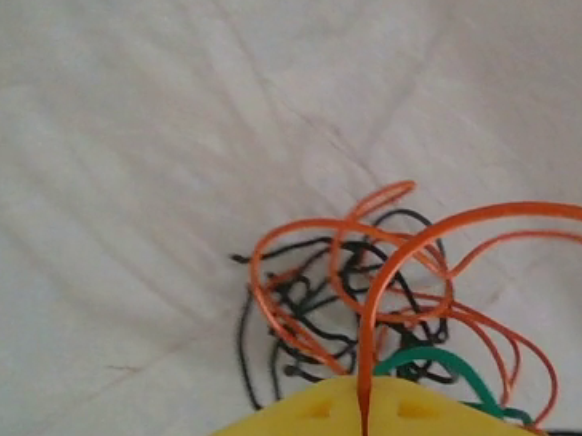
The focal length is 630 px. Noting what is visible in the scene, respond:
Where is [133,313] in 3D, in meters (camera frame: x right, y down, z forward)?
(-0.041, 0.025, 0.175)

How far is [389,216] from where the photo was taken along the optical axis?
20.9 centimetres

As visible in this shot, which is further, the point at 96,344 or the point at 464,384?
the point at 464,384

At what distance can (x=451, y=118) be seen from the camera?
0.733ft

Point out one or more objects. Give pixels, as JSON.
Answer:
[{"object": "orange cable", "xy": [530, 214]}]

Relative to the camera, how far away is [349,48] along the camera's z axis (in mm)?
209

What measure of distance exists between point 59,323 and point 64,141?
0.047m

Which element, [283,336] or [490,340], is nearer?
[283,336]

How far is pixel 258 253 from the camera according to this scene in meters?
0.188

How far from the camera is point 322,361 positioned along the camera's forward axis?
193 millimetres

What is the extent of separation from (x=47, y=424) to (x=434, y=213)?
132 millimetres

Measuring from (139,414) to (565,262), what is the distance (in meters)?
0.165

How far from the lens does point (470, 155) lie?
8.87 inches

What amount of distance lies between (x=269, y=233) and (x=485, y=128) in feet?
0.315

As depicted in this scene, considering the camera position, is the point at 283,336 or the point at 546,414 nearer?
the point at 283,336

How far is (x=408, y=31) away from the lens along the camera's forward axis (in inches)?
8.62

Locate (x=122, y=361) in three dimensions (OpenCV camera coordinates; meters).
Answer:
(-0.044, 0.037, 0.173)

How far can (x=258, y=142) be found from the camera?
0.193 m
